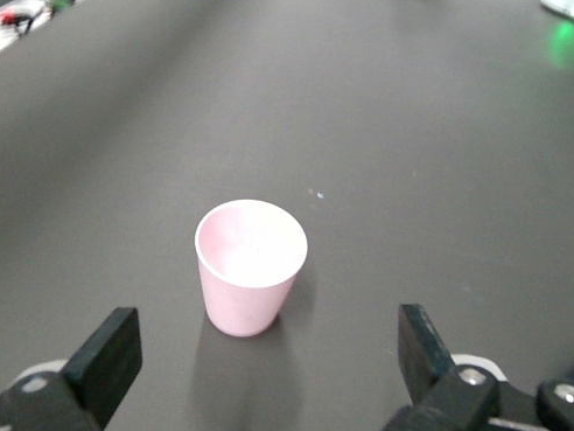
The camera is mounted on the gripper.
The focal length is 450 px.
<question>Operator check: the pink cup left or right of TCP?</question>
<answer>left</answer>
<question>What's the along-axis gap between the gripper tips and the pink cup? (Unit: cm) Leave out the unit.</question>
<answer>18.5</answer>
